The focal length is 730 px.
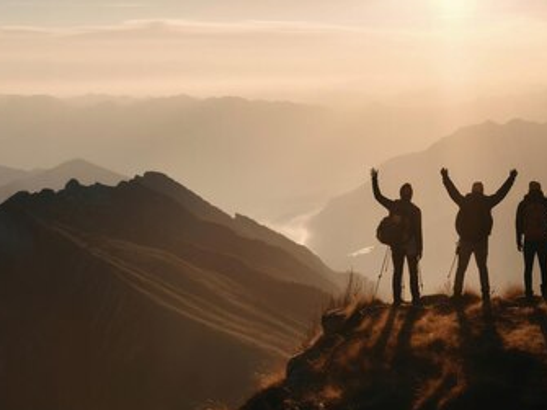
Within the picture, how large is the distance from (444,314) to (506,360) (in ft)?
12.8

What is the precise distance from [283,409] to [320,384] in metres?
0.98

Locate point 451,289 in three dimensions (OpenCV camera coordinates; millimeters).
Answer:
(5620, 2689, 22712)

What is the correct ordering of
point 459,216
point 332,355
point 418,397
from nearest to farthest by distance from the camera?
1. point 418,397
2. point 332,355
3. point 459,216

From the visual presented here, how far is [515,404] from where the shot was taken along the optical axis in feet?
43.5

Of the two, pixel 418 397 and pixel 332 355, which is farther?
pixel 332 355

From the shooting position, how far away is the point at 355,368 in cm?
1581

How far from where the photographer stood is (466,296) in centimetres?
2046

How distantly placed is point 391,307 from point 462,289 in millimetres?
2419

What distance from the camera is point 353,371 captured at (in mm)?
15690

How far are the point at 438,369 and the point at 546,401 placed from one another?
8.25ft

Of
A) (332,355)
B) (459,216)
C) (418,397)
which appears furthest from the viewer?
(459,216)

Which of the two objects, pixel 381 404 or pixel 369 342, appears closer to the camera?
pixel 381 404

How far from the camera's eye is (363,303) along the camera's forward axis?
2043 centimetres

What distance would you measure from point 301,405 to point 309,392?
66cm

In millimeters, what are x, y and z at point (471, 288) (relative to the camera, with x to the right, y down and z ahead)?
(5801, 2454, 21081)

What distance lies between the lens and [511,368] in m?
14.7

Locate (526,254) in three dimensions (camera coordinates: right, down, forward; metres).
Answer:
(7.25, 1.41, 20.45)

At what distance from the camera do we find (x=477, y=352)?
15.5 meters

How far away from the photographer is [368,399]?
14.5 meters

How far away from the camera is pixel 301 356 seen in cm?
1730

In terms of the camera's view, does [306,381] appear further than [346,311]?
No

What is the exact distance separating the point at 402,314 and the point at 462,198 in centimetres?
368
